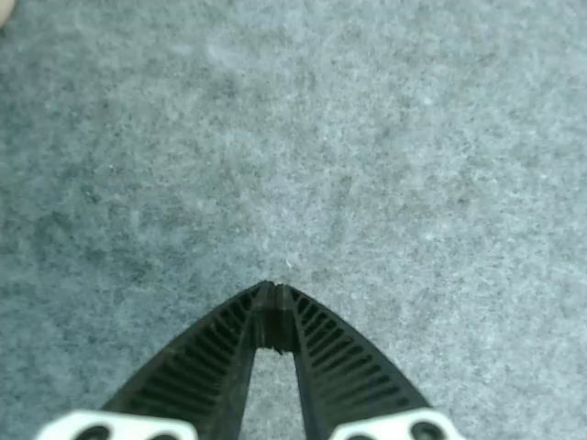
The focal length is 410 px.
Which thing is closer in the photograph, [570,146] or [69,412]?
[69,412]

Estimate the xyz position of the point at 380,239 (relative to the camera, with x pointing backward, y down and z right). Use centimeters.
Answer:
(-14.2, 0.7, 2.6)

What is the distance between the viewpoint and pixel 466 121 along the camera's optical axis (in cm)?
14.9

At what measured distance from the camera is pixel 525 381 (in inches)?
5.69

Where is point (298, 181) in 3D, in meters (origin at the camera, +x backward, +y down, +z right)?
(-0.140, -0.013, -0.002)

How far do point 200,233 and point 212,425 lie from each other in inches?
2.76

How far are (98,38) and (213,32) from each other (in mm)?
37

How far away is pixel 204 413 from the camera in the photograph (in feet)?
0.26

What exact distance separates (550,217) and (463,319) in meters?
0.05

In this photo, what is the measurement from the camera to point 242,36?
141mm

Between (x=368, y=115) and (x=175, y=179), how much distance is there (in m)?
0.07

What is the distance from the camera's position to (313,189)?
14.0cm

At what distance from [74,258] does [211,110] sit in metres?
0.06

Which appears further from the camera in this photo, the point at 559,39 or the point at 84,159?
the point at 559,39

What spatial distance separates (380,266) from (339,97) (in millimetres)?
60

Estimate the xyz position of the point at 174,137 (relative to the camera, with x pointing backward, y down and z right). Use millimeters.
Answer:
(-136, -27, -42)

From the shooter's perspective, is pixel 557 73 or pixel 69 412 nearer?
pixel 69 412

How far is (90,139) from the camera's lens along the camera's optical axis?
0.13 metres

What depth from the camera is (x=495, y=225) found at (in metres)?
0.15

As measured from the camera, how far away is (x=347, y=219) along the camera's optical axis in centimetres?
14.1

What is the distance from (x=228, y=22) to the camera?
5.56 inches
